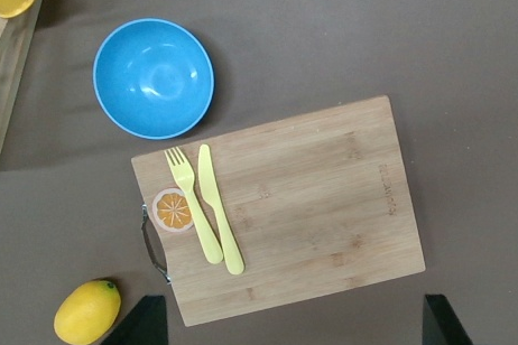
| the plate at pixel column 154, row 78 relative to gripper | 19.3 cm to the left, 10.4 cm up and 36.5 cm forward |
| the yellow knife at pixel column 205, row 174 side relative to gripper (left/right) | left |
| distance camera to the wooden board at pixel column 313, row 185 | 54.4 cm |
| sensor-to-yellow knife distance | 53.6 cm |
